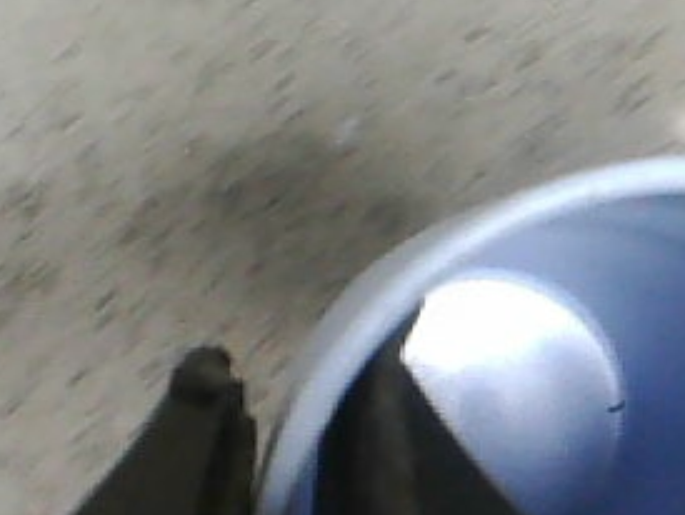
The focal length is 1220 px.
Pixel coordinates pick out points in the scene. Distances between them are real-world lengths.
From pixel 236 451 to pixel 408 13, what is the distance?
0.532 ft

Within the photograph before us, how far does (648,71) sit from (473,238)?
6.13 inches

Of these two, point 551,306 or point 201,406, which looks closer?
point 201,406

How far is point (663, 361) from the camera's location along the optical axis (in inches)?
6.96

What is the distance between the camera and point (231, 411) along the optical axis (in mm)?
111

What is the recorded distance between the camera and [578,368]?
7.51 inches

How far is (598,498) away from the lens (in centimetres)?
18.9

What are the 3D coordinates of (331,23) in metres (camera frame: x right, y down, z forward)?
(-0.002, -0.049, 0.253)

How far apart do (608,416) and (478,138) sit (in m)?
0.079

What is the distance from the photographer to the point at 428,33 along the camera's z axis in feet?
0.833

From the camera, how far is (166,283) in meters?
0.244

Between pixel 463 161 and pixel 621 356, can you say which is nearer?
pixel 621 356

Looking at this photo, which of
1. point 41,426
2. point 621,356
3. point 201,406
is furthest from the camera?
point 41,426

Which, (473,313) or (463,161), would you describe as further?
(463,161)

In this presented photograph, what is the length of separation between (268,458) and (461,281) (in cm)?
8.7

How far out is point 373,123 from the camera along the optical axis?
0.822ft

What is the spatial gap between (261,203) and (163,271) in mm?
24

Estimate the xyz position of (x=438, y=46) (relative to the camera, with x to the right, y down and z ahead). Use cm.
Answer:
(2.0, -4.4, 25.4)

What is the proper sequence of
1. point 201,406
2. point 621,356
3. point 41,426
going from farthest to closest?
point 41,426
point 621,356
point 201,406

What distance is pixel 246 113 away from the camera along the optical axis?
249 mm

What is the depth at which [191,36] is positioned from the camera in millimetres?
250

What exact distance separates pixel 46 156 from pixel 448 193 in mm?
82

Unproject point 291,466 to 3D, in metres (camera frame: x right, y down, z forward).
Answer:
(-0.004, 0.018, 0.106)
